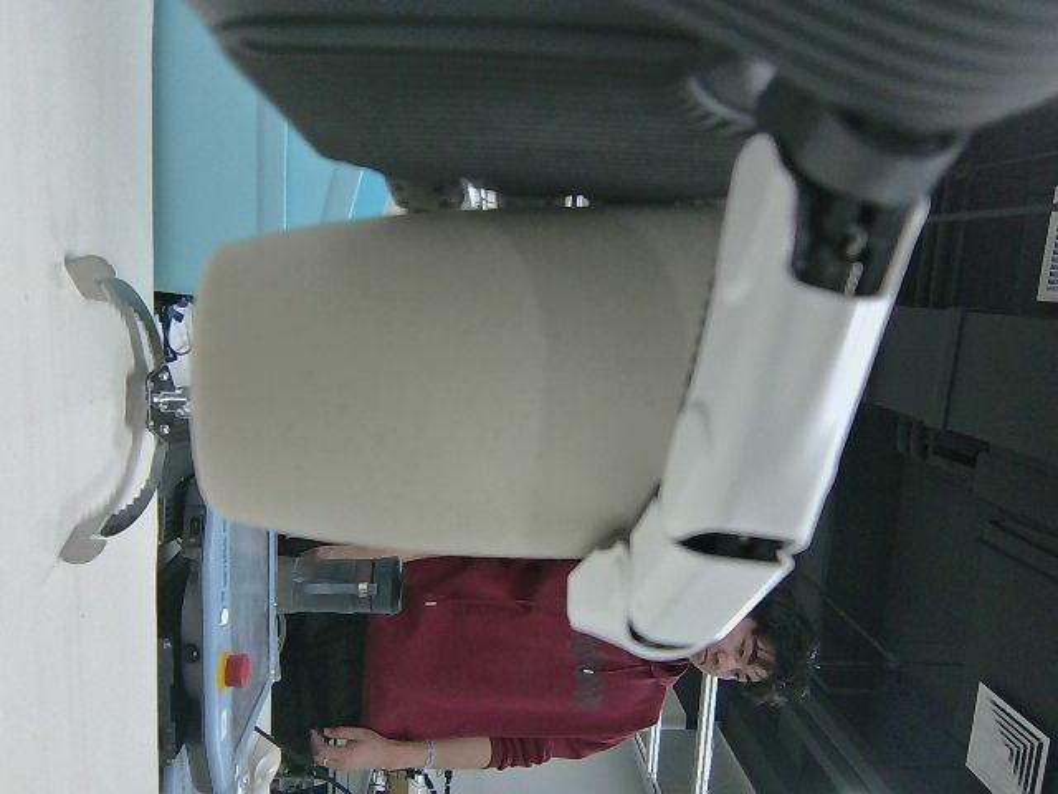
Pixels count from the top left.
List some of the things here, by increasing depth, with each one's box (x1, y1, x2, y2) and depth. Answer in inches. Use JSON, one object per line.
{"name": "light blue plastic panel", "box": [154, 0, 388, 294], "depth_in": 20.6}
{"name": "red emergency stop button", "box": [223, 653, 251, 688], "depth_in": 26.1}

